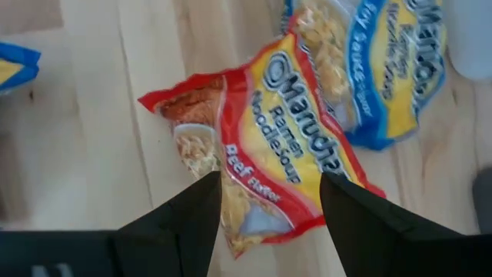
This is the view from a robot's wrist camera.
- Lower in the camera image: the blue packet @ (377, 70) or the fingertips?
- The fingertips are lower in the camera image.
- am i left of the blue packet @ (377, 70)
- Yes.
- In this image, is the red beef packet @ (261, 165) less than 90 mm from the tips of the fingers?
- Yes.
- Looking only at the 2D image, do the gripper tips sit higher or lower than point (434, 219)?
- The gripper tips are higher in the 2D image.
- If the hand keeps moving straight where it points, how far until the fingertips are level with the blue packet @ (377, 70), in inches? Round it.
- Close to 3 in.
